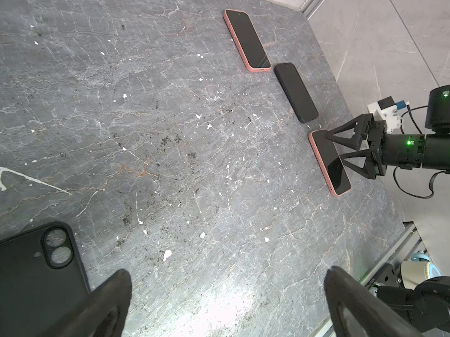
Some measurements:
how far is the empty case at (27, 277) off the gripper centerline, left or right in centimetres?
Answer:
left by 19.1 cm
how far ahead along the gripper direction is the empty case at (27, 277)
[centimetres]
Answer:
6.4 cm
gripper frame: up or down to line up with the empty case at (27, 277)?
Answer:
down
